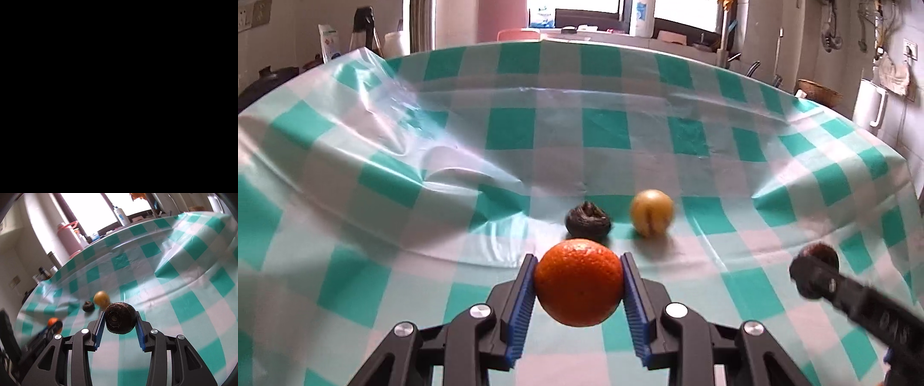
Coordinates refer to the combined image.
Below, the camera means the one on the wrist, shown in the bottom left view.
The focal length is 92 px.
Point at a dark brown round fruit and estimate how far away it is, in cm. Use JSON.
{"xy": [120, 318], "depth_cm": 10.4}
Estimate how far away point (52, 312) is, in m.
0.285
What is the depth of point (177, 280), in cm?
18.6
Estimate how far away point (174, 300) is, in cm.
15.5
